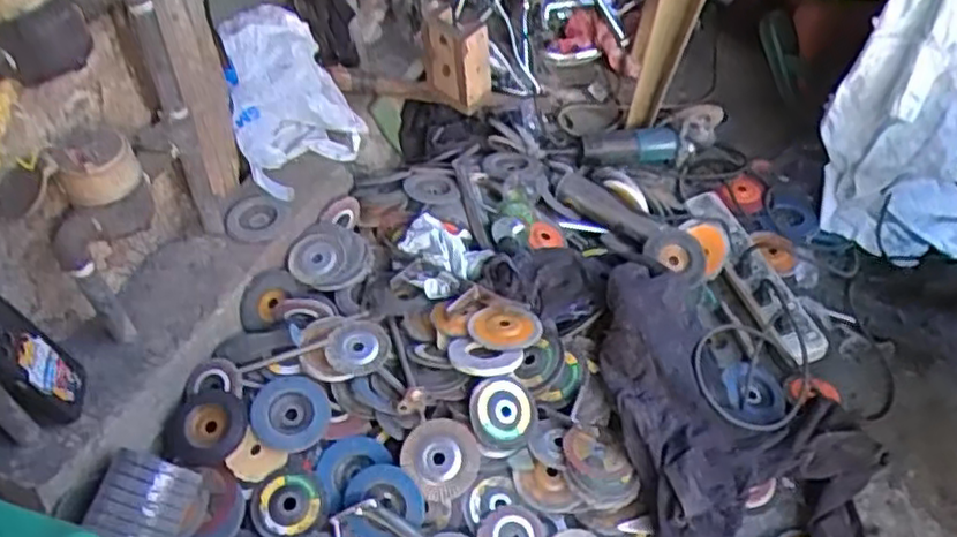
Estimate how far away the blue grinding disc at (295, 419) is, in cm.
100.3
